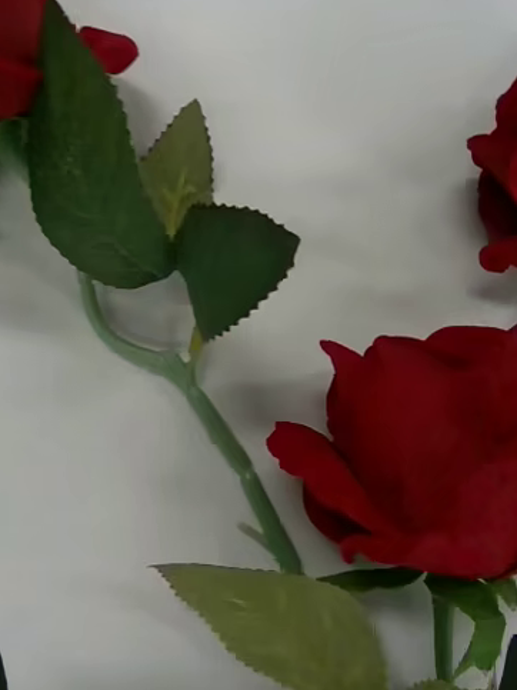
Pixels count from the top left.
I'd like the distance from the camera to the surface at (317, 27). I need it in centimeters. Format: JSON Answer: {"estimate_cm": 20.7}
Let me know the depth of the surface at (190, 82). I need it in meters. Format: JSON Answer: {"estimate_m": 0.197}
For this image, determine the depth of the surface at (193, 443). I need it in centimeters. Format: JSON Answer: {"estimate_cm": 17.3}
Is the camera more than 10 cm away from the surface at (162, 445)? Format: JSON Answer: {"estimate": true}
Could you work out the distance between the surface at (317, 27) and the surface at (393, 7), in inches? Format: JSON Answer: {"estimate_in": 1.2}
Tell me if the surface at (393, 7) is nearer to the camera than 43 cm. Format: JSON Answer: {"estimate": true}
